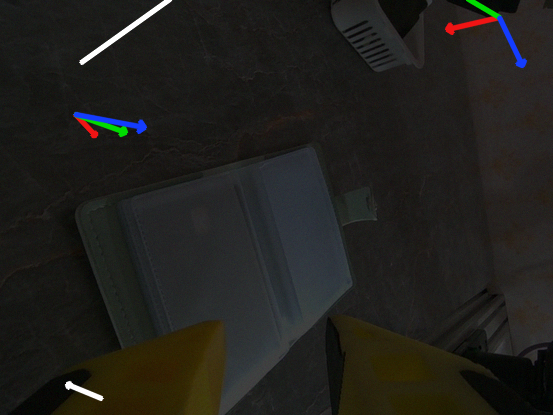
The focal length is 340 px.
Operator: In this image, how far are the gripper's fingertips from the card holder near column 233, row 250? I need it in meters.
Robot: 0.065 meters
